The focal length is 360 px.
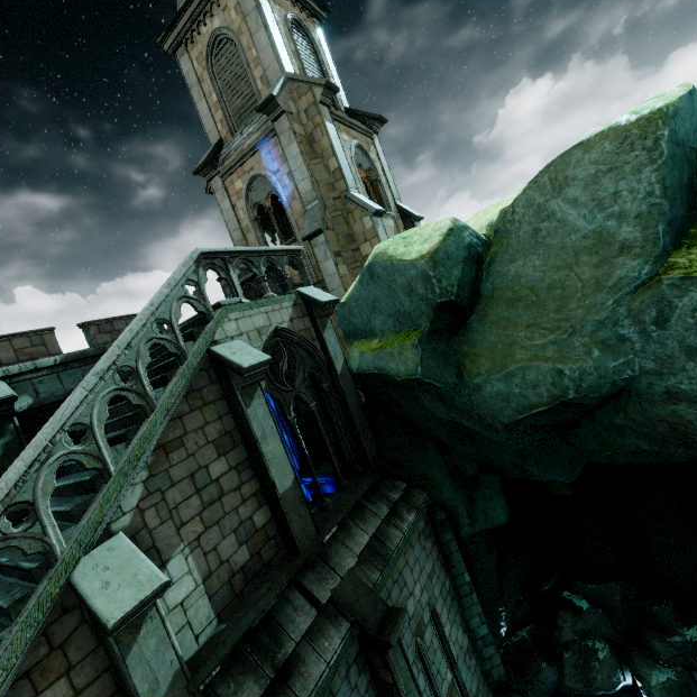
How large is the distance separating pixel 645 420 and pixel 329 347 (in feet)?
22.8

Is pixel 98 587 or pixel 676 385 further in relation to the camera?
pixel 98 587

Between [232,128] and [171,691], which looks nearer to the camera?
[171,691]

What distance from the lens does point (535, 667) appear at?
52.9 feet

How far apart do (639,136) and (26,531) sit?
8.27 meters

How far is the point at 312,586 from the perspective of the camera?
696 centimetres

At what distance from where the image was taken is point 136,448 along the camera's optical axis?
5569mm

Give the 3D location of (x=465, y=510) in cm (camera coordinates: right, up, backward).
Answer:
(330, -457, -1016)

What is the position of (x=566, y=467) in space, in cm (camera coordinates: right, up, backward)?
(388, -212, -638)

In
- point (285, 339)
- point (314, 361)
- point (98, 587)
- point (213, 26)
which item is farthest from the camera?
point (213, 26)

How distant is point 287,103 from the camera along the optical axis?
1307 centimetres

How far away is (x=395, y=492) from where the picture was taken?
9.72 metres

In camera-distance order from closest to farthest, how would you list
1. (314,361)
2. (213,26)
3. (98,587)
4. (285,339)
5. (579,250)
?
(579,250), (98,587), (285,339), (314,361), (213,26)

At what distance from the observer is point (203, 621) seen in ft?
19.2

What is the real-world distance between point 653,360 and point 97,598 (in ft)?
22.8

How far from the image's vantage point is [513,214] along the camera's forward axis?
15.6 feet

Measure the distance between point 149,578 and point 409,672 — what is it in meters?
5.58

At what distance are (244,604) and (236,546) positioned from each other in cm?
94

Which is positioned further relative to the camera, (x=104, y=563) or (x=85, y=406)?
(x=85, y=406)

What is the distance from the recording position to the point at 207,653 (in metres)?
5.50

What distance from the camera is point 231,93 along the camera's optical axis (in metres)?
15.0

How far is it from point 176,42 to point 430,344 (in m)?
18.8

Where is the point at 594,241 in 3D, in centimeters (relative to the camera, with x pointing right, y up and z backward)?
(274, 119, -399)
